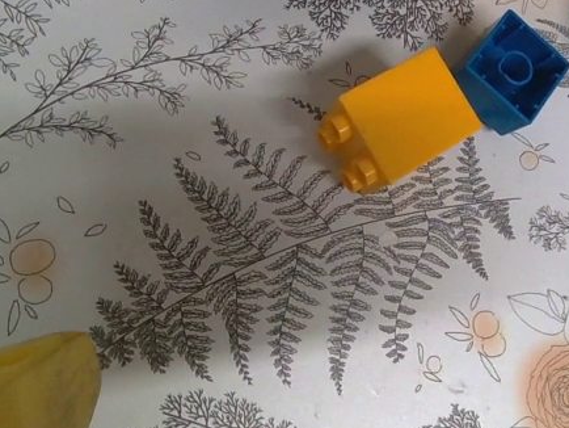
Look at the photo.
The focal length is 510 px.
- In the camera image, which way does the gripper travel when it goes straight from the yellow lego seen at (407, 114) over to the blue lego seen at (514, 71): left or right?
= right
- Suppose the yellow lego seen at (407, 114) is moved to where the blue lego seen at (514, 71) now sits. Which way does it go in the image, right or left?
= right
